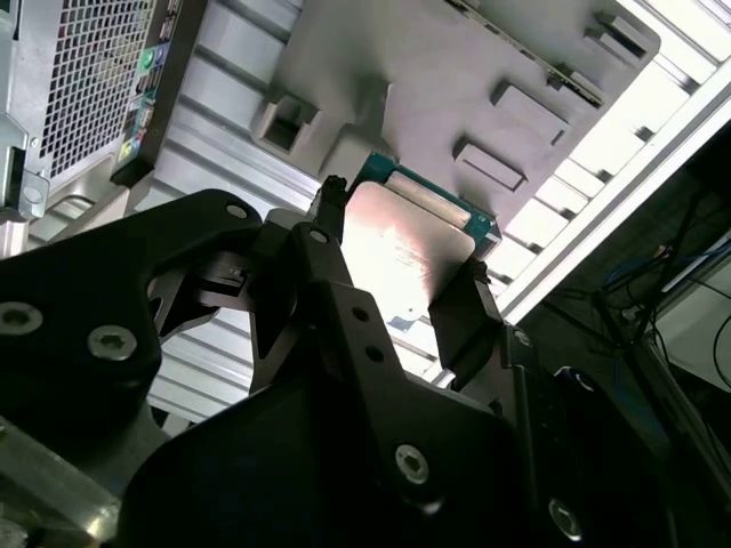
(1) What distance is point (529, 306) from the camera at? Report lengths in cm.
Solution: 43 centimetres
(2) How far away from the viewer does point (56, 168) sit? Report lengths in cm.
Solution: 24 centimetres
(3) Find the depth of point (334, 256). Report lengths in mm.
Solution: 103 millimetres
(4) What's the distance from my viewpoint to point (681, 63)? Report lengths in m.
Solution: 0.31 metres
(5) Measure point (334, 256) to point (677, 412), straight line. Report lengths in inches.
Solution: 47 inches
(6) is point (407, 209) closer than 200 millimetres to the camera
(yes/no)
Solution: Yes
